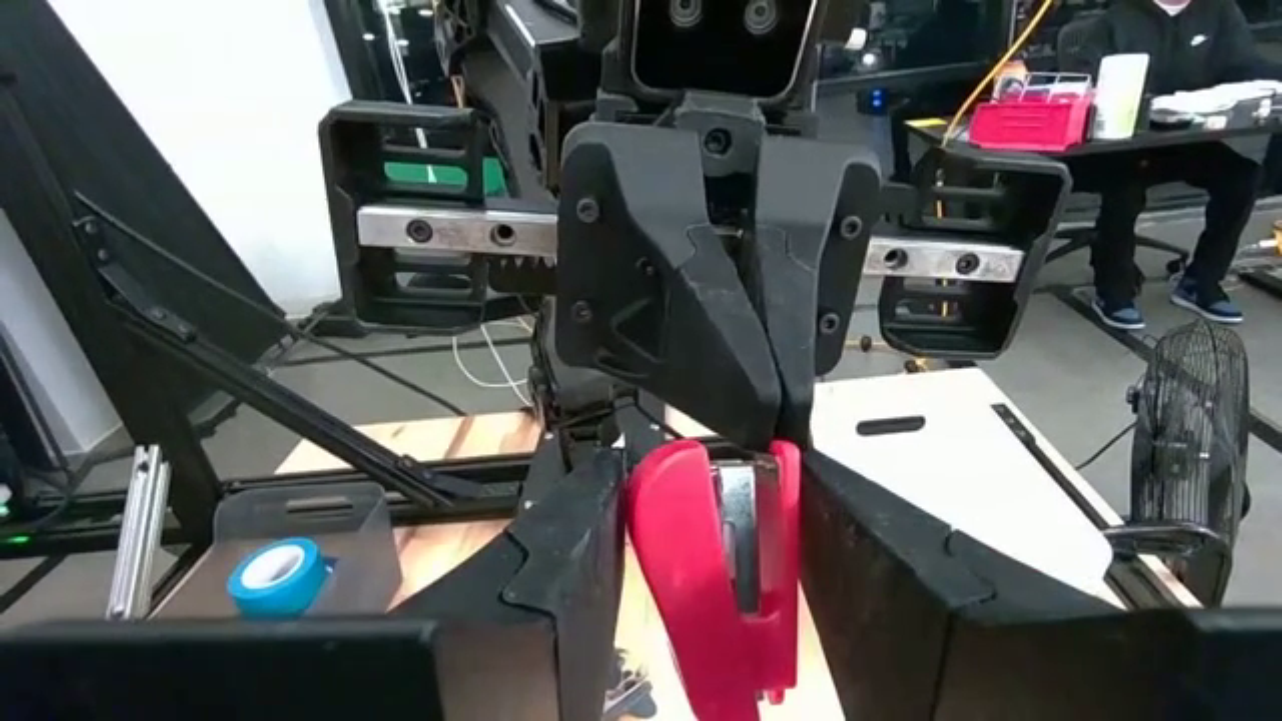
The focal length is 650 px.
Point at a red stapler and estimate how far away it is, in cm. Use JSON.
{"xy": [712, 563], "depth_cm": 9.5}
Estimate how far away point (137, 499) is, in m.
0.53
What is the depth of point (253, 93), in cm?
296.7
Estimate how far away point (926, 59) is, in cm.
328.0
